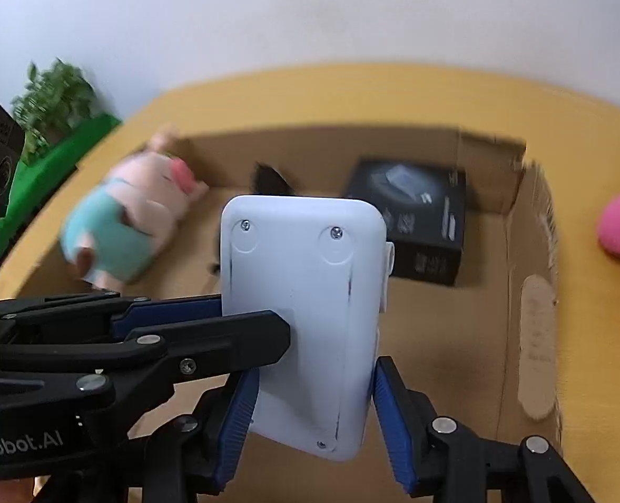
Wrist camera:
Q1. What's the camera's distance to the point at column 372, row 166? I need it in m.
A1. Around 0.283 m.

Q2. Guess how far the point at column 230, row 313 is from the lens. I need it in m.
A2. Around 0.126 m.

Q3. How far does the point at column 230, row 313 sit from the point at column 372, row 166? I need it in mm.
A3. Around 207 mm.

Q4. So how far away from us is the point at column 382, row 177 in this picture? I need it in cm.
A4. Around 26.8 cm.

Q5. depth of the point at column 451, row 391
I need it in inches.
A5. Around 7.4 in.

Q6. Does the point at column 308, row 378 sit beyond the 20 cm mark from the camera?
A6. No.

